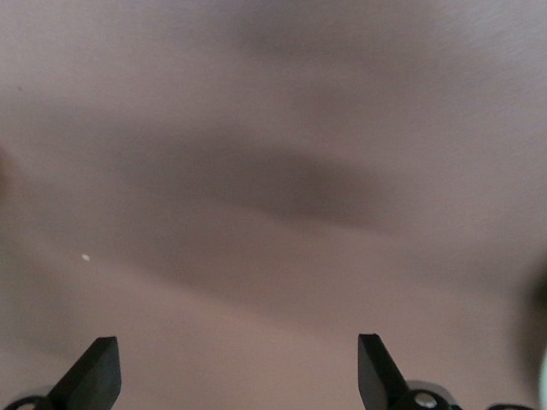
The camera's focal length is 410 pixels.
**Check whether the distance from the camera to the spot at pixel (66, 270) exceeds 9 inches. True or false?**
true

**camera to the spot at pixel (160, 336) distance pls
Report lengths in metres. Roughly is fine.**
roughly 0.35 metres

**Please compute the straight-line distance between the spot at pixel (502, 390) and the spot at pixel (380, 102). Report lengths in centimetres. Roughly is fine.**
roughly 20 centimetres

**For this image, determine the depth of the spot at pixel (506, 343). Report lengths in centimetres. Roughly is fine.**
roughly 24 centimetres

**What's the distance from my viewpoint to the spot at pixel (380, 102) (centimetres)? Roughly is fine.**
roughly 21 centimetres

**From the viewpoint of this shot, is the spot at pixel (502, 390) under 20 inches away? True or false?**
true

